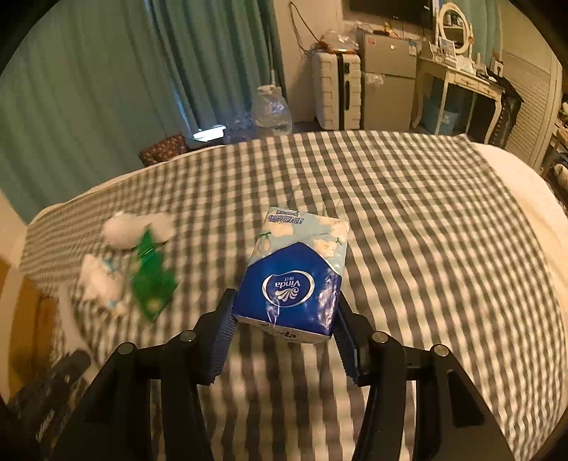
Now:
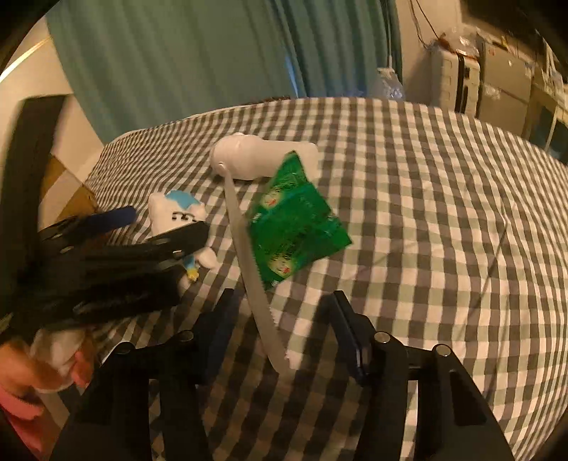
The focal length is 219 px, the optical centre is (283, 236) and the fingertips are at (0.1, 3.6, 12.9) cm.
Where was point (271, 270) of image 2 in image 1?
[148, 310]
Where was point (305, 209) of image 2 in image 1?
[152, 271]
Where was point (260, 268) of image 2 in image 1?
[143, 310]
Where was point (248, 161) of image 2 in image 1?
[126, 236]
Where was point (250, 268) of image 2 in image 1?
[140, 311]
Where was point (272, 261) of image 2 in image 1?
[147, 304]
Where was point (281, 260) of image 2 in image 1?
[152, 305]
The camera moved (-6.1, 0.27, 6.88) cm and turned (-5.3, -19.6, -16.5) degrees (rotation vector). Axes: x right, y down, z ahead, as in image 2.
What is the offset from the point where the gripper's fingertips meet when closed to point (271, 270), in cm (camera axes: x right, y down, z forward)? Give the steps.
Match in image 1: (148, 310)
Lens distortion: too large to triangulate
Estimated depth ≈ 12.7 cm
Right of the camera = (x − centre x) × depth ÷ focal length = (271 − 283) × 12.7 ÷ 219 = -0.7 cm
Down from the camera = (y − centre y) × depth ÷ focal length = (270 − 236) × 12.7 ÷ 219 = 2.0 cm
From the fingertips = (right, down, depth) − fingertips = (-0.7, 2.0, 12.7) − (0.1, 3.6, 12.9) = (-0.8, -1.6, -0.2) cm
Is that point where the fingertips would close? maybe
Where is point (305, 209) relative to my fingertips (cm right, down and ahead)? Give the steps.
Match in image 1: (152, 271)
Lens distortion: too large to triangulate
Estimated depth ≈ 11.5 cm
Right of the camera = (x − centre x) × depth ÷ focal length = (305 − 283) × 11.5 ÷ 219 = 1.2 cm
Down from the camera = (y − centre y) × depth ÷ focal length = (209 − 236) × 11.5 ÷ 219 = -1.4 cm
From the fingertips = (right, down, depth) − fingertips = (1.2, -1.4, 11.5) − (0.1, 3.6, 12.9) = (1.1, -5.0, -1.4) cm
Is that point where the fingertips would close? no
